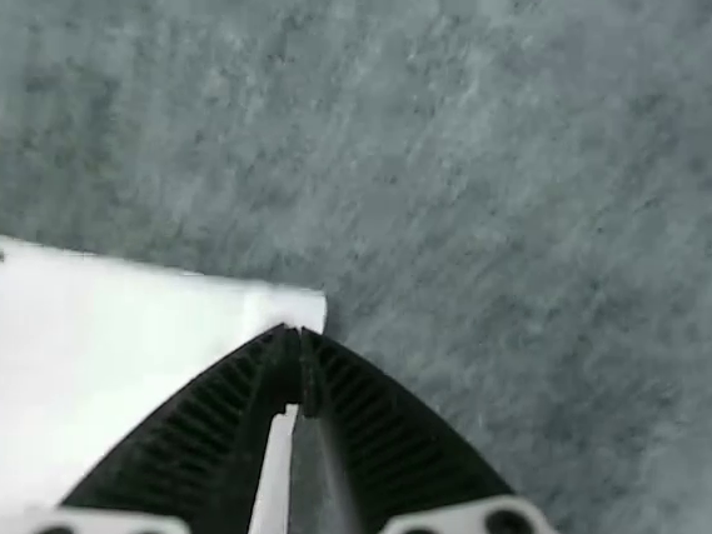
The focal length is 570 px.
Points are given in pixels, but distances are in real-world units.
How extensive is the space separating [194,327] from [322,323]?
0.029 metres

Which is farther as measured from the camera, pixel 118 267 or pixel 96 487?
pixel 118 267

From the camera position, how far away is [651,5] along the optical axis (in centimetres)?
12.1

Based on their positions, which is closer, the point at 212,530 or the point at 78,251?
the point at 212,530

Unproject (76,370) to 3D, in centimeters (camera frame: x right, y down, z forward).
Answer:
(-6.4, 2.4, 12.8)

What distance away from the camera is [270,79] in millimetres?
116

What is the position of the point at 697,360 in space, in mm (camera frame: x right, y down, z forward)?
(85, 23, 146)

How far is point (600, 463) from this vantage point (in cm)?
15.2

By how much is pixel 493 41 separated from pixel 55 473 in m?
0.140

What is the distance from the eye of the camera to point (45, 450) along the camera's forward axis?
133mm

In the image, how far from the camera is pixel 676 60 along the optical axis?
4.90 inches

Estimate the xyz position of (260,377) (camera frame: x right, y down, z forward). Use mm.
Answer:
(-19, 22, 111)

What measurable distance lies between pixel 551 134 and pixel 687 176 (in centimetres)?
3.4

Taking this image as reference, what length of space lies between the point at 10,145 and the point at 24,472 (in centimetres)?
7.7

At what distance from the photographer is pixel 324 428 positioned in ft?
0.343

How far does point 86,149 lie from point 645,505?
0.544 feet

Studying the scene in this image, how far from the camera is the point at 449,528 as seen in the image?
0.077 metres

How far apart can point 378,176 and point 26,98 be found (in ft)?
0.241

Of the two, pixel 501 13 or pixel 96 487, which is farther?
pixel 501 13

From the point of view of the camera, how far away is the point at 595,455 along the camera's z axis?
0.151m

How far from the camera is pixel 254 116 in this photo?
0.118 metres
